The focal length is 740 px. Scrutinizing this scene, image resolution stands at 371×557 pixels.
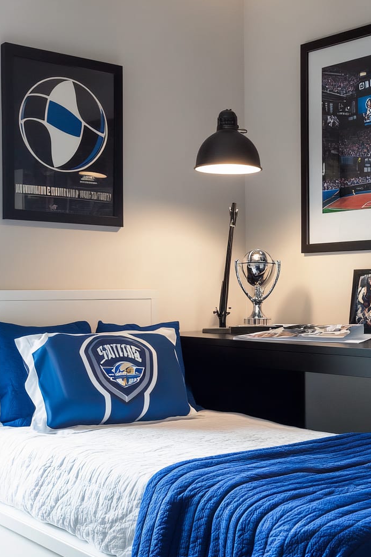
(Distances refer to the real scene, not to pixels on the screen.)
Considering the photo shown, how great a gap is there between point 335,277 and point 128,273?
95 cm

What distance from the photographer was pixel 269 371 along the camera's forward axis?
10.8ft

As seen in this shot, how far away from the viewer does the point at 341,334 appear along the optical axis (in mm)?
2687

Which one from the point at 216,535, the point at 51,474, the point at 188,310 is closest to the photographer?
the point at 216,535

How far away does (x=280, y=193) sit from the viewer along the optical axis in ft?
11.9

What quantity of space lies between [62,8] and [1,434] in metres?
1.82

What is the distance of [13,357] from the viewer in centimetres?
270

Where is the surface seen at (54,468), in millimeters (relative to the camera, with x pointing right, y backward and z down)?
(-370, -2118, 538)

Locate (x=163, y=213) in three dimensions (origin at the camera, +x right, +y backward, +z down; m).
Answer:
(-0.10, -3.52, -0.31)

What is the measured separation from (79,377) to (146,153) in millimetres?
1341

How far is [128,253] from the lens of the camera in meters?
3.37

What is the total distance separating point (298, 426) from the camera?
3500 mm

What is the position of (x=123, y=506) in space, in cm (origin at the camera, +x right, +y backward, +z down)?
(-15, -180, 55)

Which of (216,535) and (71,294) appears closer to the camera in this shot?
(216,535)

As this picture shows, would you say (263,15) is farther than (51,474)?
Yes

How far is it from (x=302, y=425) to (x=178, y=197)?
124 cm

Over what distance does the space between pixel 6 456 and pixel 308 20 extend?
241 cm

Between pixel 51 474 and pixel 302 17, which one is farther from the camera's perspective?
pixel 302 17

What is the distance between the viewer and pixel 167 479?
1.70 m

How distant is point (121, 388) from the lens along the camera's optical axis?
253 centimetres

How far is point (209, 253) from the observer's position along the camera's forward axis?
12.1 ft

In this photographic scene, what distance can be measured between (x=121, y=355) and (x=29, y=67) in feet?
4.25

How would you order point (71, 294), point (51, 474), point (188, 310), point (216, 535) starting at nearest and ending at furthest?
point (216, 535) → point (51, 474) → point (71, 294) → point (188, 310)
